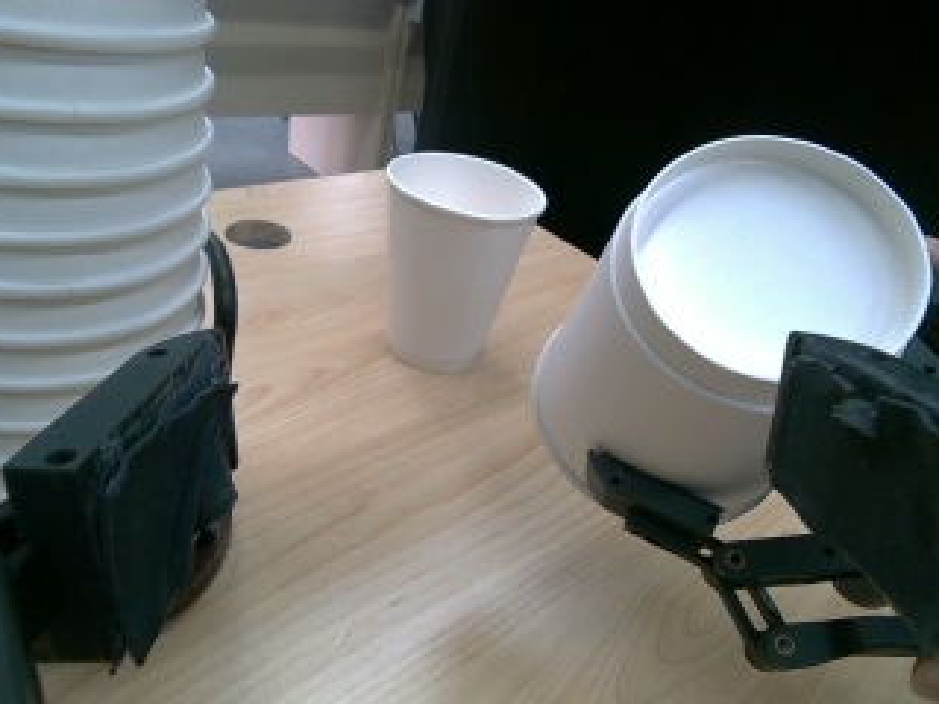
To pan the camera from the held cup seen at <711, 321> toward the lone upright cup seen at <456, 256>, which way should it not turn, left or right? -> right
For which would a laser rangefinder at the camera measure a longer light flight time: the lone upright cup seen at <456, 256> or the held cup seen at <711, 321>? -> the lone upright cup
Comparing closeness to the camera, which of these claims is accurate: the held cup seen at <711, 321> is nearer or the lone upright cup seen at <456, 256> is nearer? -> the held cup is nearer
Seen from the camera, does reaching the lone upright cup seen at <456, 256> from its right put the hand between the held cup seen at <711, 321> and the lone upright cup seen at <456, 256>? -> yes
